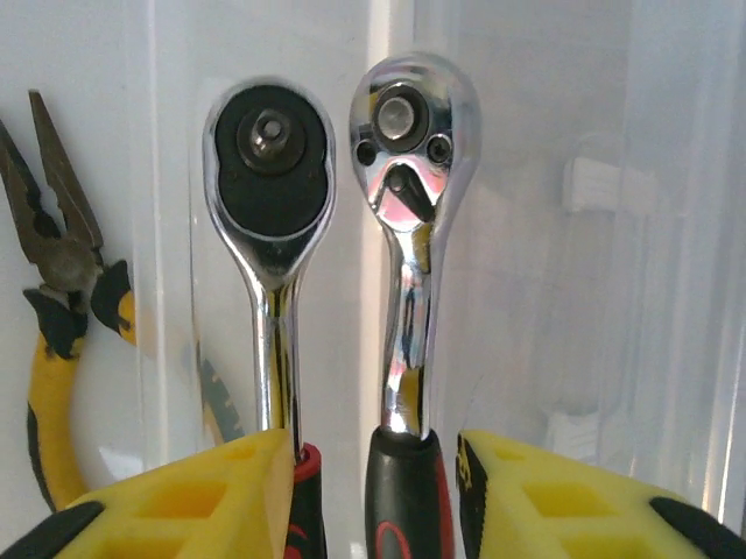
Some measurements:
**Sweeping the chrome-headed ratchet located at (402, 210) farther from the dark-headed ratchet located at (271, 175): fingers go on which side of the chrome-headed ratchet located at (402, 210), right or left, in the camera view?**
left

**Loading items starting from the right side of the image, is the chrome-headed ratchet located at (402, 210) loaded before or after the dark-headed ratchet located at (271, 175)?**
before

